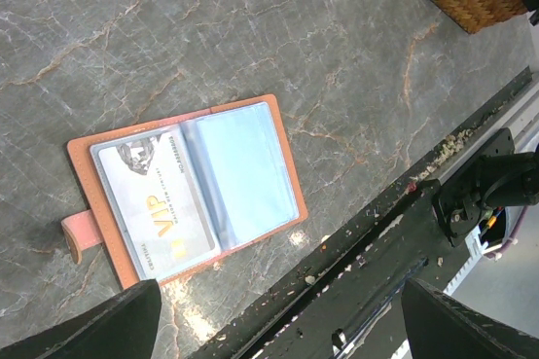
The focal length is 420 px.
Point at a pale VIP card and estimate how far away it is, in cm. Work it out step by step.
Position in the image: (146, 170)
Edge pixels: (134, 137), (183, 269)
Size in pixels = sqrt((183 - 134)^2 + (269 - 137)^2) = 141 px
True size: about 9.1 cm
Depth = focal length * true size / size in pixels = 420 * 9.1 / 141 = 27.1 cm
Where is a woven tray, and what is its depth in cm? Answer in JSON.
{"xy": [478, 18], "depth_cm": 48.0}
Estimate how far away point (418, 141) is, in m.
0.458
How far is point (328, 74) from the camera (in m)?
0.374
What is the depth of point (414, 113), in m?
0.452
